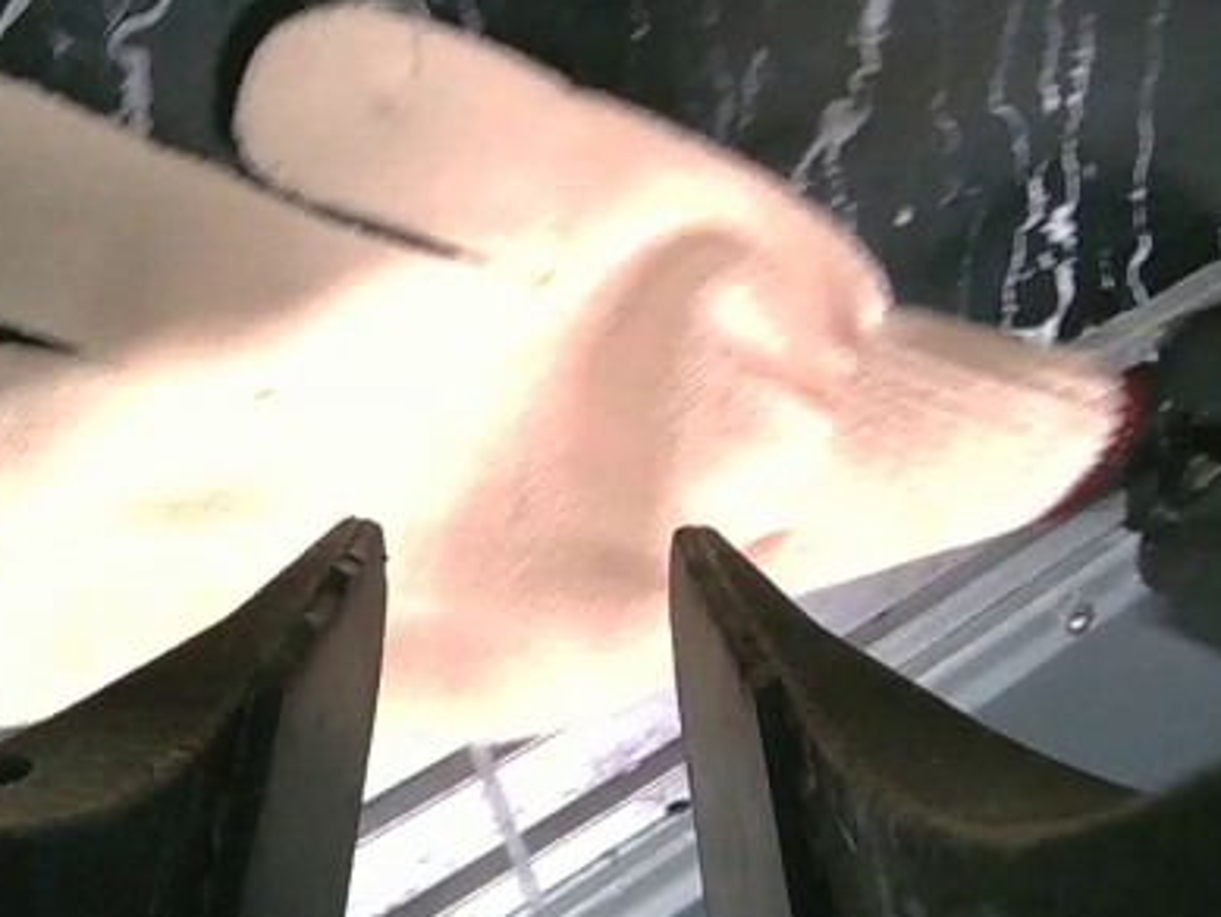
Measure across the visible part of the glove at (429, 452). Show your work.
True size ≈ 12.3 cm
Edges: (425, 752), (435, 27)
Apparent size = sqrt((435 - 425)^2 + (752 - 27)^2) = 725 px
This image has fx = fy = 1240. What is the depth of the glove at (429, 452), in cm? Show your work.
Depth = focal length * true size / apparent size = 1240 * 12.3 / 725 = 21.0 cm
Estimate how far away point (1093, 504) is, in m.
0.336
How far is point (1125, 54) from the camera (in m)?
0.281
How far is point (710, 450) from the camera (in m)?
0.198
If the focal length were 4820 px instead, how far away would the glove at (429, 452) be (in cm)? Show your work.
Depth = focal length * true size / apparent size = 4820 * 12.3 / 725 = 81.8 cm
